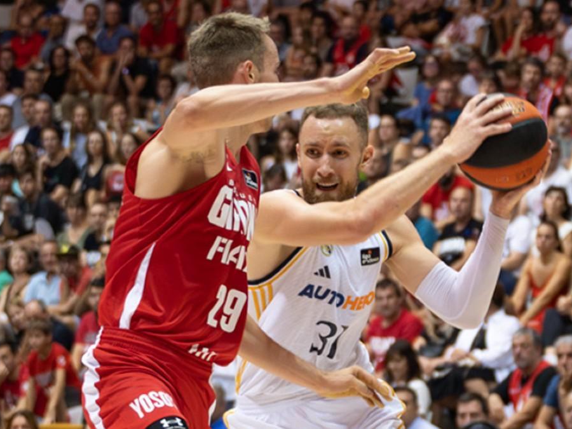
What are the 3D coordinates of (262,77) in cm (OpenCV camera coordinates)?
(-9, -54, 463)

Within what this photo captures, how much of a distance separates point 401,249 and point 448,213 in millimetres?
6604

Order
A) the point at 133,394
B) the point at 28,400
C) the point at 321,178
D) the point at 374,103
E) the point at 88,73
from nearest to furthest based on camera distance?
1. the point at 133,394
2. the point at 321,178
3. the point at 28,400
4. the point at 374,103
5. the point at 88,73

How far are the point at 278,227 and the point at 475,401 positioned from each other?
4.75 m

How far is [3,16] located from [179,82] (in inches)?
203

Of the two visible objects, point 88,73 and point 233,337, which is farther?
point 88,73

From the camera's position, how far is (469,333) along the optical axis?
33.6 feet

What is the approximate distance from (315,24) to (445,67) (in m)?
2.20

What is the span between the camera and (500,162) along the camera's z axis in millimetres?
4069

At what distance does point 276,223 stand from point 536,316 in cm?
608

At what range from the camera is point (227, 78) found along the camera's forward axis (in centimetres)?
459

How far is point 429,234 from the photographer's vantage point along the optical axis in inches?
449

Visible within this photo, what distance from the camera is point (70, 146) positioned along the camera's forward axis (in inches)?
604

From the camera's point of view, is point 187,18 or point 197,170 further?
point 187,18

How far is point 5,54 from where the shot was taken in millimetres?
17876

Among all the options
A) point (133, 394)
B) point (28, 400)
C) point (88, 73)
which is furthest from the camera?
point (88, 73)

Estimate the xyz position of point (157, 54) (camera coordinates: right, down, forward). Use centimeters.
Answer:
(-186, -231, 1684)

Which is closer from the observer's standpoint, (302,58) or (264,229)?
(264,229)

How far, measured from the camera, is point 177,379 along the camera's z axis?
4.43 metres

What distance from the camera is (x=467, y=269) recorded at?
4897 millimetres

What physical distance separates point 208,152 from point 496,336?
245 inches

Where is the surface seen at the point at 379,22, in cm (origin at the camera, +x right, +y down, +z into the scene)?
(121, -250, 1517)

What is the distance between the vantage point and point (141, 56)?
16739mm
